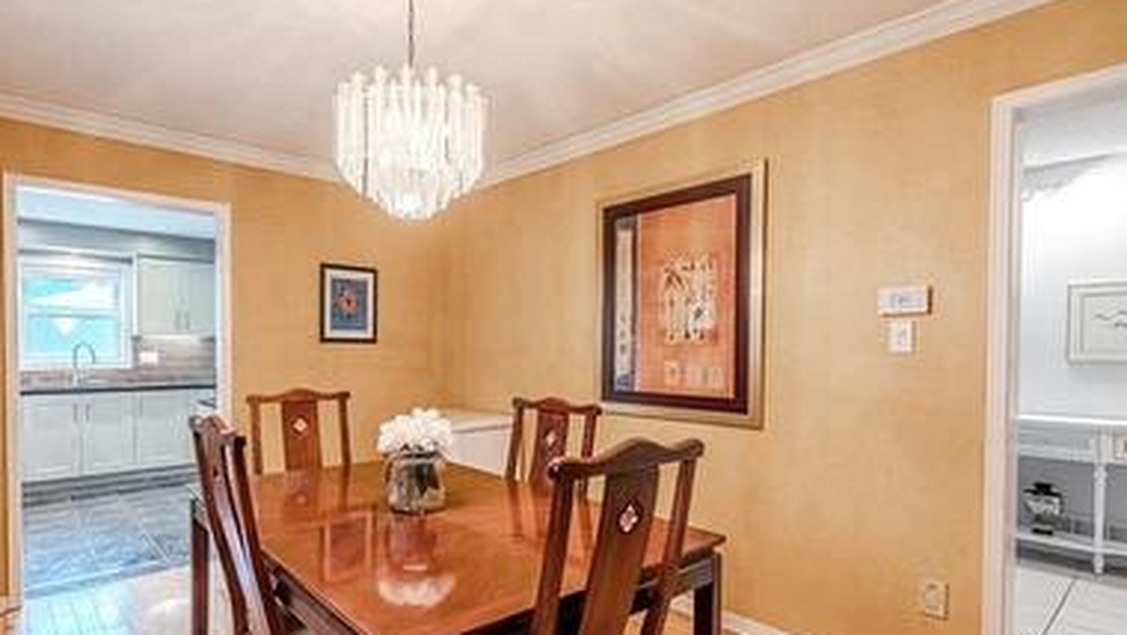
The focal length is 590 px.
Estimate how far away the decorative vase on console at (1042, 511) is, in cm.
358.6
